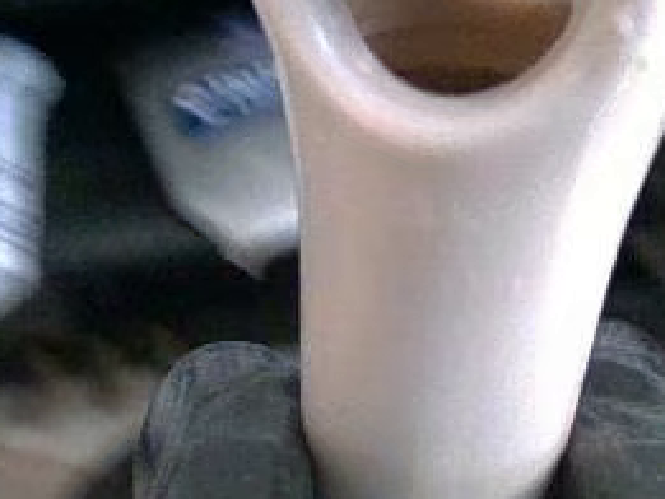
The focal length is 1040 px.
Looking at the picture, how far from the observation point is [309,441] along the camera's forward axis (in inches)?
3.23

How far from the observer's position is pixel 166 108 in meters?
0.75

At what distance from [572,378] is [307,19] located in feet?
0.10

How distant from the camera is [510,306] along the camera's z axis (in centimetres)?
6.7

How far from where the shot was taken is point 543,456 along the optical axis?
77 mm

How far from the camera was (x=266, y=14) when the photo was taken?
2.53 inches

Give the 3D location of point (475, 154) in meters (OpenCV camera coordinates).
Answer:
(0.008, -0.005, 0.061)

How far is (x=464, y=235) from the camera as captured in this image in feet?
0.21

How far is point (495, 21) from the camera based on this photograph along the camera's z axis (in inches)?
2.71

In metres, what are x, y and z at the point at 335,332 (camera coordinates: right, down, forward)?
(0.000, 0.006, 0.072)

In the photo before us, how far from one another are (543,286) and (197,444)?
3.0cm

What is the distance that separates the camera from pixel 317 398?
78mm

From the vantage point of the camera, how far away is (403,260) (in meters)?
0.07

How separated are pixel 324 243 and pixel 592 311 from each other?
0.75 inches

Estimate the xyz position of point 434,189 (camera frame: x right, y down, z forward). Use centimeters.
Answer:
(0.6, -0.4, 6.2)

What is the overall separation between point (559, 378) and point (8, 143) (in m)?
0.69
